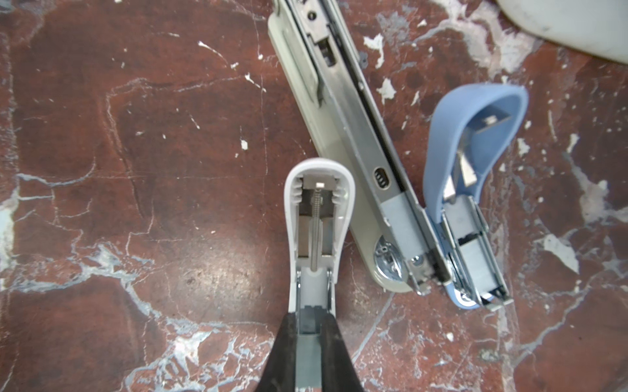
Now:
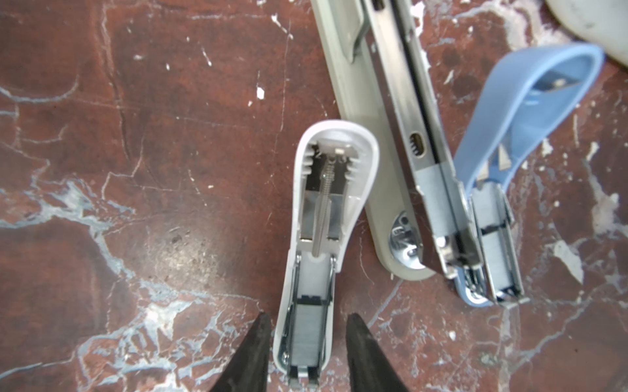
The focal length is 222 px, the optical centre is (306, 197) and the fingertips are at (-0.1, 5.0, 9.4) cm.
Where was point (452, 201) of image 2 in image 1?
[420, 223]
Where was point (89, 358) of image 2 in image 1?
[135, 387]
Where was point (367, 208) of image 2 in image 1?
[351, 230]
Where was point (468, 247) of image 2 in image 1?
[440, 263]
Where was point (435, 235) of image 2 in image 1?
[406, 259]
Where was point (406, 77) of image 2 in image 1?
[364, 119]
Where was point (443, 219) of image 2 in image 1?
[416, 240]
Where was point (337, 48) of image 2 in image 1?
[304, 96]
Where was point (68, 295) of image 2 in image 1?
[111, 337]
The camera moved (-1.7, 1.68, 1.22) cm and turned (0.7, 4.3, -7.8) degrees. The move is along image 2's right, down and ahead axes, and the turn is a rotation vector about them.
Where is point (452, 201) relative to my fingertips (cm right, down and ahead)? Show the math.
In image 1: (420, 223)
Lens distortion: small
With the camera's turn undone = (420, 223) rotated by (-0.7, -4.3, 7.8) degrees = (395, 238)
Disparity in x = 395 - 452 = -57 px
Pixels from centre = 395 - 306 = 89 px
Depth = (focal length · move right - pixels from centre · move ahead) / disparity = (222 · (-1.7) - 89 · 1.22) / (-57) = (-377.4 - 108.58) / (-57) = -485.98 / (-57) = 8.5 cm
Right of the camera = (x - centre x) · depth / focal length = (452 - 306) · 8.5 / 222 = 5.6 cm
Down from the camera = (y - centre y) · depth / focal length = (201 - 197) · 8.5 / 222 = 0.2 cm
Offset = (right, down, depth) - fingertips = (5.6, 0.2, 8.5) - (-0.1, 5.0, 9.4) = (5.7, -4.8, -0.9) cm
Between the fingers? no
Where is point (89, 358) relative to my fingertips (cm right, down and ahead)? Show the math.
In image 1: (135, 387)
Lens distortion: small, but non-square pixels can throw off triangulation
Estimated depth ≈ 10.6 cm
Right of the camera ≈ -10.4 cm
Down from the camera ≈ 7.3 cm
Offset = (right, down, depth) - fingertips = (-10.4, 7.3, 10.6) - (-0.1, 5.0, 9.4) = (-10.3, 2.3, 1.2) cm
Between the fingers? no
